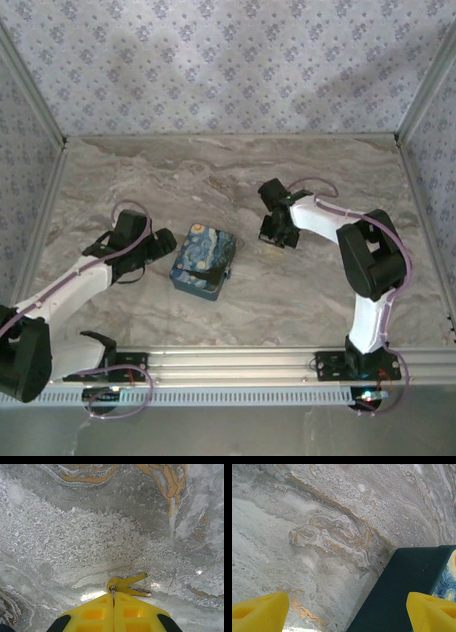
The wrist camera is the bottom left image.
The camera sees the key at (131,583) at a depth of 9.5cm.
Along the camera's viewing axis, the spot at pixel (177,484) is 7.3cm out.
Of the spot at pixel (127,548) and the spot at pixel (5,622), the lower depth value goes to the spot at pixel (127,548).
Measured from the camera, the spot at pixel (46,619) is 11.8cm away.
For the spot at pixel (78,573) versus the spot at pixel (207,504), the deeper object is the spot at pixel (78,573).
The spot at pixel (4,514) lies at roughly 9.3cm from the camera.
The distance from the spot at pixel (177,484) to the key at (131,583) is 6.7cm.
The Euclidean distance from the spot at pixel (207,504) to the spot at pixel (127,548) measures 5.0cm.
